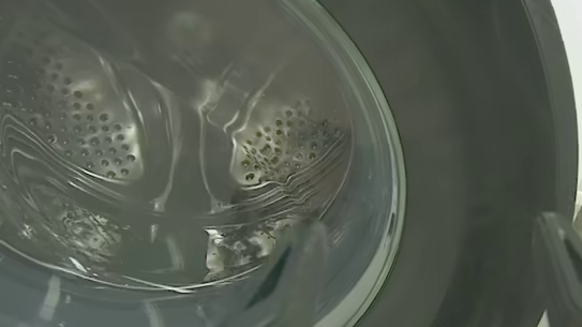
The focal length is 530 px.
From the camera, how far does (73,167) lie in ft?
1.283

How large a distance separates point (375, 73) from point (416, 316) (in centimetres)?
16.8

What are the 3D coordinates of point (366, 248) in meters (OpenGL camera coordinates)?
(0.049, -0.057, -0.348)

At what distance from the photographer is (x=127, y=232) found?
41.2cm

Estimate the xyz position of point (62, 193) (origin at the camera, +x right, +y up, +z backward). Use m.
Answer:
(-0.145, -0.019, -0.399)

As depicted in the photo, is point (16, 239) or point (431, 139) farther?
point (16, 239)

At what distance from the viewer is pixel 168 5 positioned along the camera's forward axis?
309mm

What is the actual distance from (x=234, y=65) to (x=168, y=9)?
0.152 ft

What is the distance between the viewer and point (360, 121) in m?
0.317

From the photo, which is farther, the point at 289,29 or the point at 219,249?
the point at 219,249

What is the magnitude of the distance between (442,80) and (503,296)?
14.3 centimetres

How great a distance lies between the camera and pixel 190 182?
1.286ft

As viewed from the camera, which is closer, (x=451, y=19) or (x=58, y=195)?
(x=451, y=19)

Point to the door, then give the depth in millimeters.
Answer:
(469,121), 282 millimeters

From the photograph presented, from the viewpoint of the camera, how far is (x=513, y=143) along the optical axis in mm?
279

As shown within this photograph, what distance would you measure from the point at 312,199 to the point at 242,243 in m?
0.068

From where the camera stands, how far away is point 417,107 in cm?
28.7

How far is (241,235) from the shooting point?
0.406 metres
